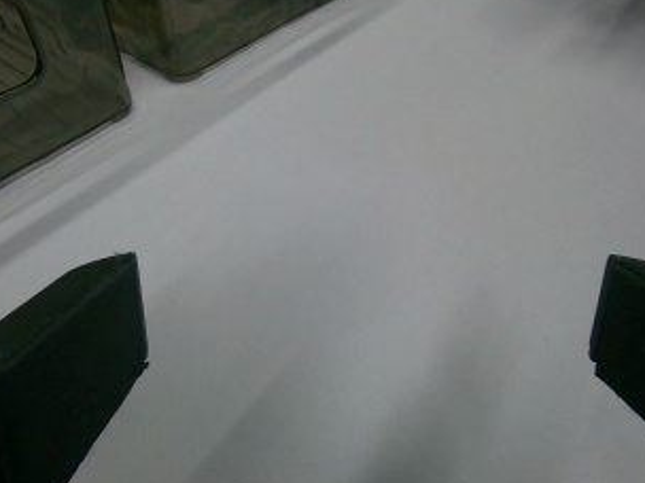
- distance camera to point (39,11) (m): 0.15
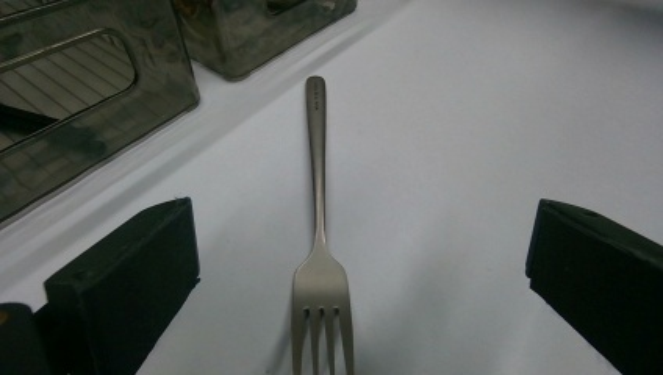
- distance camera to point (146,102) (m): 0.18
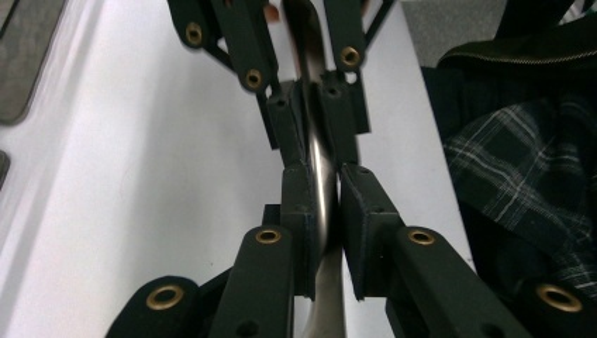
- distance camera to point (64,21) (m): 0.24
